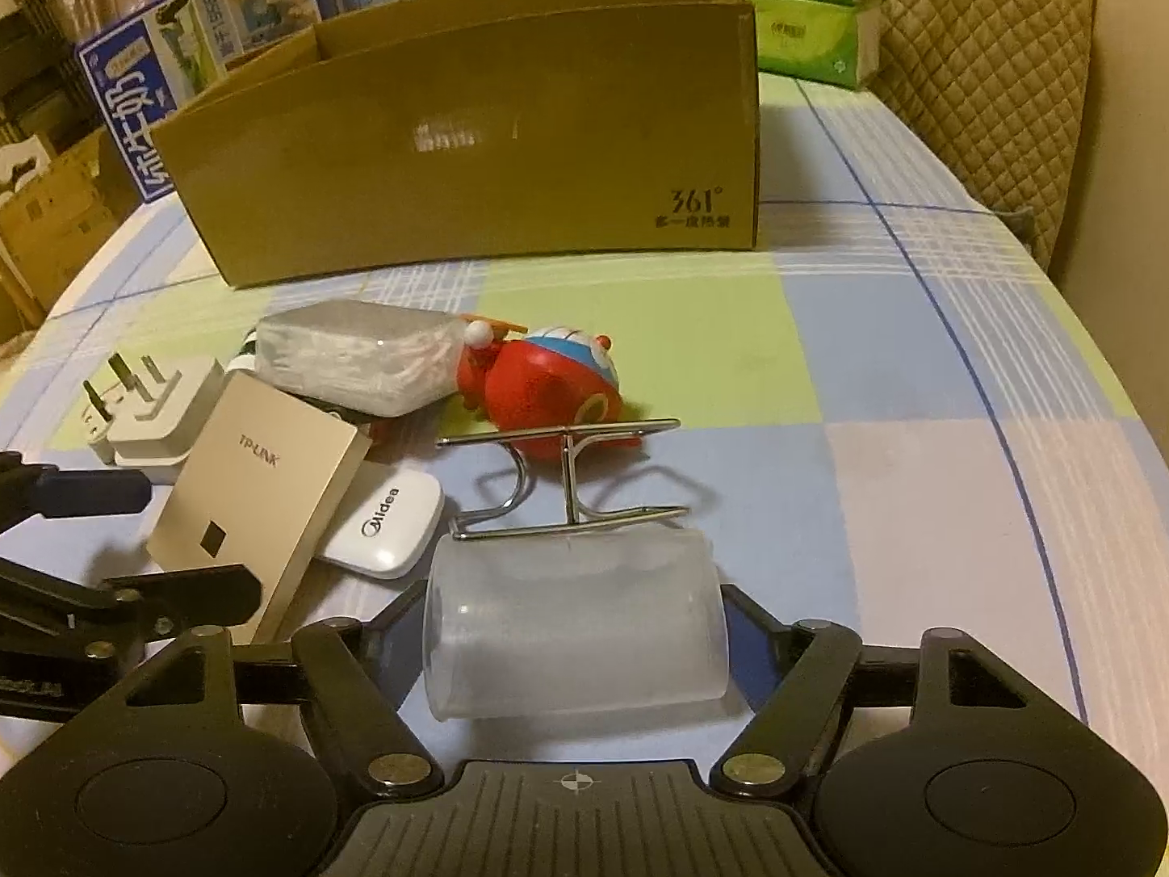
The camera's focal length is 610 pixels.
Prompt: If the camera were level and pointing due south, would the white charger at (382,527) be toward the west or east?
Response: east

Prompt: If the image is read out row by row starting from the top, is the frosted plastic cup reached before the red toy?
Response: no

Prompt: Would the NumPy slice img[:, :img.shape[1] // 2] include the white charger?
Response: yes

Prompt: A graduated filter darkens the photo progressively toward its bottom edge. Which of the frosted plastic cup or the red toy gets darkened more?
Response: the frosted plastic cup

